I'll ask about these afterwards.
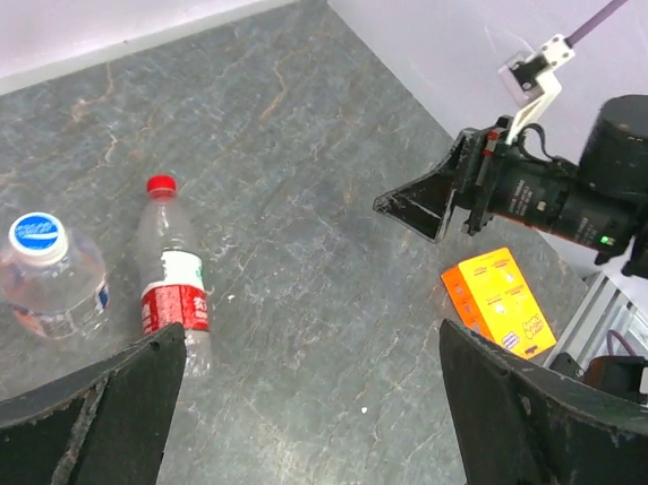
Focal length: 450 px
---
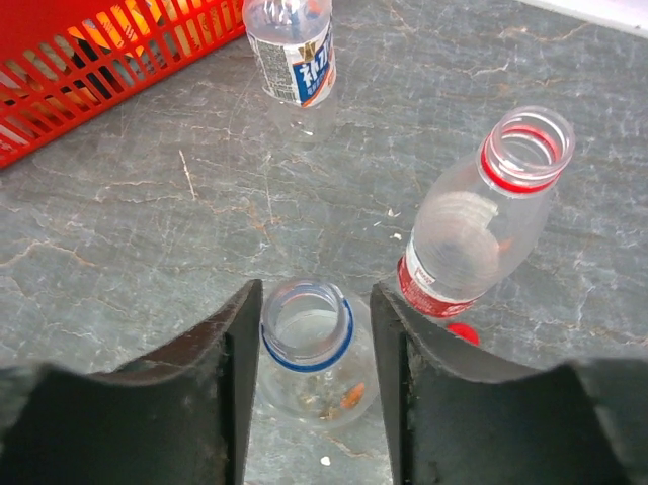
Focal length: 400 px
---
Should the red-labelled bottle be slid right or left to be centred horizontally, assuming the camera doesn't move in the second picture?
Left.
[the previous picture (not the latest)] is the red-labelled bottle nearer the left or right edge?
Left.
